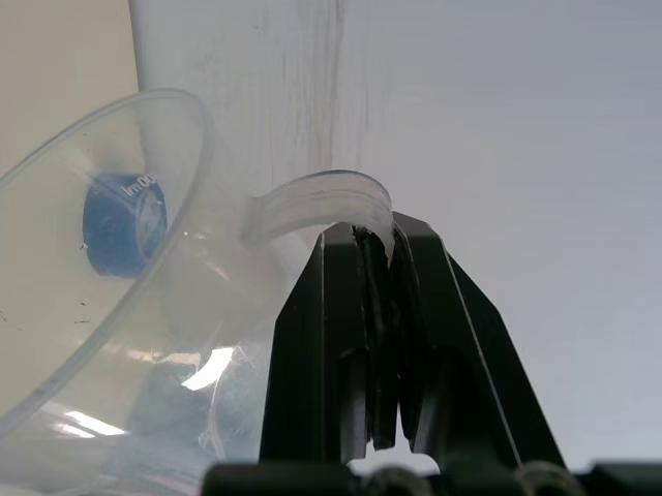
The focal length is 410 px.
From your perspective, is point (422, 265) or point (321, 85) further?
point (321, 85)

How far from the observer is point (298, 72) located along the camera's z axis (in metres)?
0.545

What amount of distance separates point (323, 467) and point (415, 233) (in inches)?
1.64

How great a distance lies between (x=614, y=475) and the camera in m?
0.057

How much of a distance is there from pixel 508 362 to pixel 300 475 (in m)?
0.035

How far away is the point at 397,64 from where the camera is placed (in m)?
0.544

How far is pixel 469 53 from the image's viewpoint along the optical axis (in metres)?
0.525

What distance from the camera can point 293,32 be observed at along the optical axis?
1.731 feet

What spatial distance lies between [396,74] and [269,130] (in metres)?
0.189

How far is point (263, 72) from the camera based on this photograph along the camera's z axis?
0.541m

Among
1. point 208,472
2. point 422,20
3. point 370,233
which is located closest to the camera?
point 208,472

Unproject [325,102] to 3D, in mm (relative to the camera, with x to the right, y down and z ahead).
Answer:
(-7, -195, 561)

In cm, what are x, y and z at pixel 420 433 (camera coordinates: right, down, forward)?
(1.5, 3.1, 6.6)

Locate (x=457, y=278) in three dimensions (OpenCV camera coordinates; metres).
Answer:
(0.021, 0.006, 0.068)

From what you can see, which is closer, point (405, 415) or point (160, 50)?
point (405, 415)

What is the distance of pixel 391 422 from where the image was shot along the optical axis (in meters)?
0.069

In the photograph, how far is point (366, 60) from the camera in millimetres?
542

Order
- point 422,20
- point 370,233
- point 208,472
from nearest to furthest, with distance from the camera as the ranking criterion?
point 208,472
point 370,233
point 422,20

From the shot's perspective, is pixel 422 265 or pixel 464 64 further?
pixel 464 64

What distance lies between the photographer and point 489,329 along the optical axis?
0.207ft

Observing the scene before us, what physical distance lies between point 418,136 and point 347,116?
105 mm

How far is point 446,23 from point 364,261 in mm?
543
